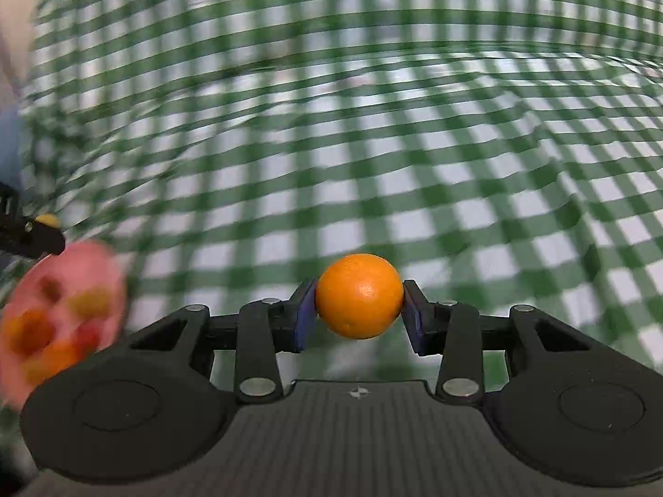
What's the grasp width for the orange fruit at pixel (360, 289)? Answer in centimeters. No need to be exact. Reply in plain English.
Probably around 3 cm.
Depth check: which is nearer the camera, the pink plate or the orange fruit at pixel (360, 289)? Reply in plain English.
Closer: the orange fruit
